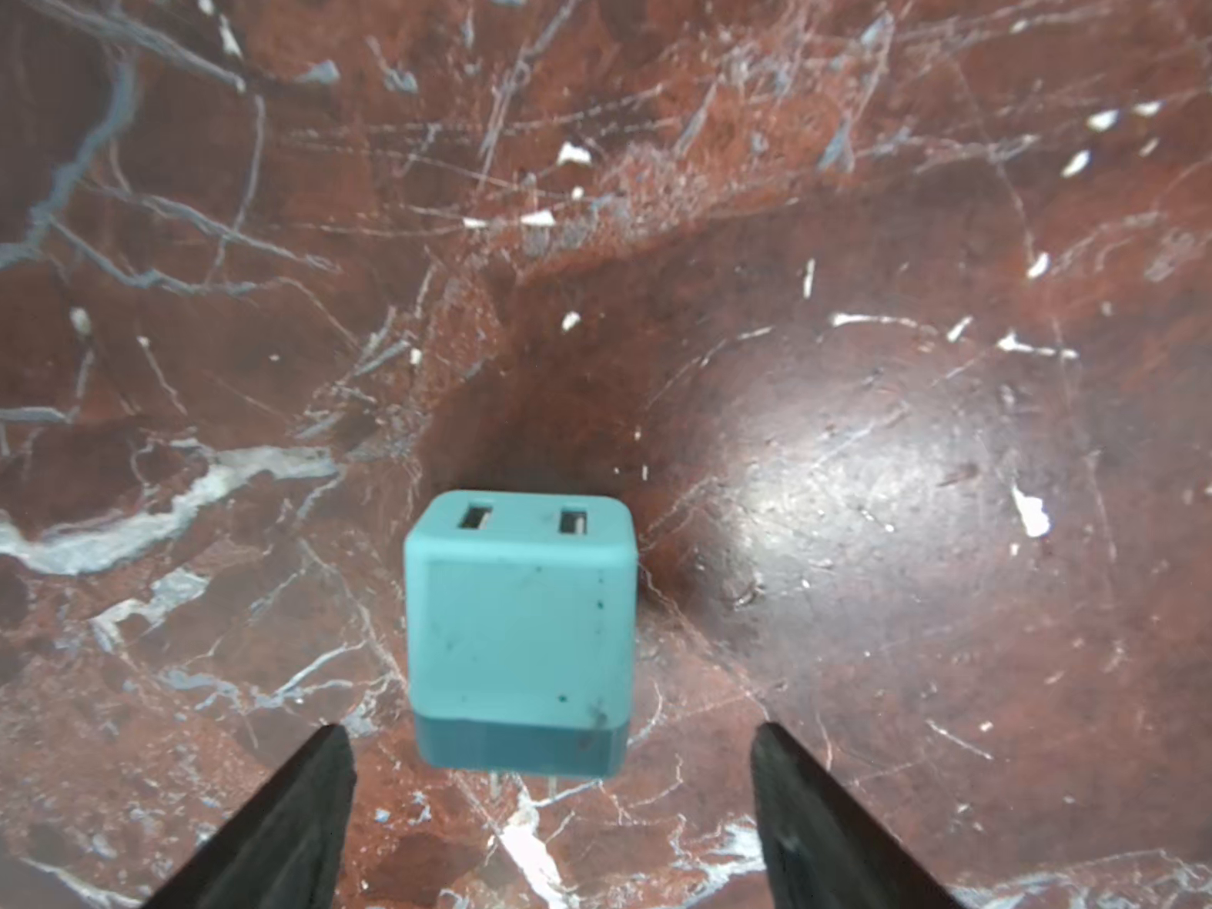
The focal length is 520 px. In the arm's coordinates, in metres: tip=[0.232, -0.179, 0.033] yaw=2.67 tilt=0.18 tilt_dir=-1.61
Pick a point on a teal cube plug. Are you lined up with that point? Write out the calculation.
Teal cube plug: pixel (520, 633)
Where the gripper would land: (548, 754)
Offset right in the picture ≈ -0.005 m
Offset up in the picture ≈ 0.023 m
Picture right, in the arm's axes = (cos(yaw), sin(yaw)) = (cos(2.67), sin(2.67)) = (-0.891, 0.454)
Picture up, in the arm's axes = (-sin(yaw), cos(yaw)) = (-0.454, -0.891)
Move = offset right · picture right + offset up · picture up = -0.005 · (-0.891, 0.454) + 0.023 · (-0.454, -0.891) = (-0.006, -0.023) m
New position = tip + move = (0.232, -0.179) + (-0.006, -0.023) = (0.226, -0.202) m
Distance to move = √((-0.006)² + (-0.023)²) = 0.024 m
Lined up (within 0.02 m)? 0.024 ≥ 0.02, so no
